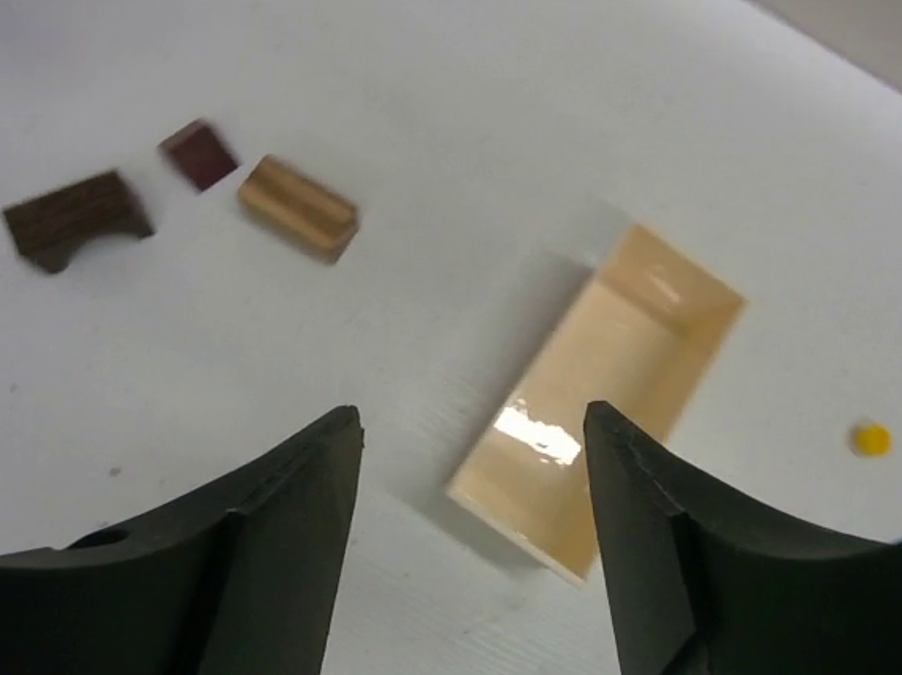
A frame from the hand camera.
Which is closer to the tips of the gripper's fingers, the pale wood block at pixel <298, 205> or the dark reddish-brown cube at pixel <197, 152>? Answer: The pale wood block.
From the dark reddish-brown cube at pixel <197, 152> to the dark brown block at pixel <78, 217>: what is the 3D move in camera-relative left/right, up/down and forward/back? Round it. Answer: 5 centimeters left, then 4 centimeters down, then 3 centimeters back.
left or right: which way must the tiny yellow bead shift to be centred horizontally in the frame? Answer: Left.
